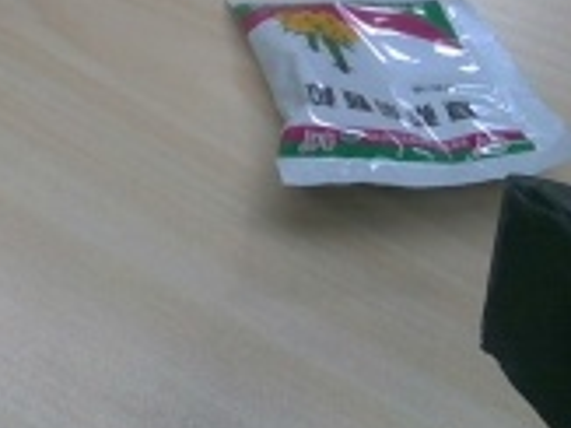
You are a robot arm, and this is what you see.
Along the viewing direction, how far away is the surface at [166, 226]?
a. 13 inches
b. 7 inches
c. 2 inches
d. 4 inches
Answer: b
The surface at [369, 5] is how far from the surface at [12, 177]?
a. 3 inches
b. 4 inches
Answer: b
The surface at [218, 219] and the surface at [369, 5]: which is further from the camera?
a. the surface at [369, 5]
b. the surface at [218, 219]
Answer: a
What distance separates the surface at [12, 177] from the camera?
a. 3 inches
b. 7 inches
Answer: b
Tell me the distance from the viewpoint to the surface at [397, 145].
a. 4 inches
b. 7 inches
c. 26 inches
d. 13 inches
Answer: b
